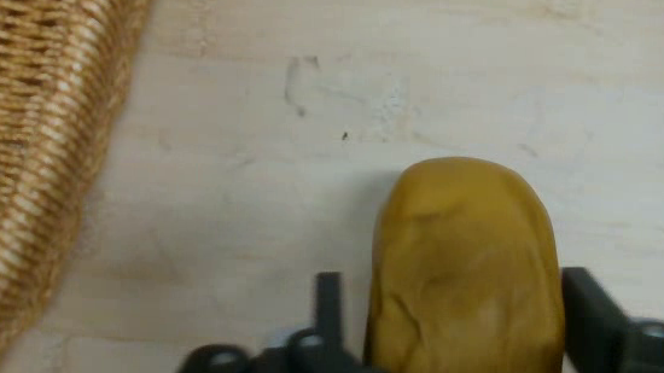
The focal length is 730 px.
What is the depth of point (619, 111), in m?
0.23
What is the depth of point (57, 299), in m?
0.23
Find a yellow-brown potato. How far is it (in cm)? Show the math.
Location: (466, 320)
Edges: (372, 287), (559, 287)
Apparent span = 559 − 372 = 187 px
Actual span ≈ 4.4 cm
Depth = focal length × actual span / apparent span = 730 × 4.4 / 187 = 17.2 cm
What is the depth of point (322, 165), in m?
0.23
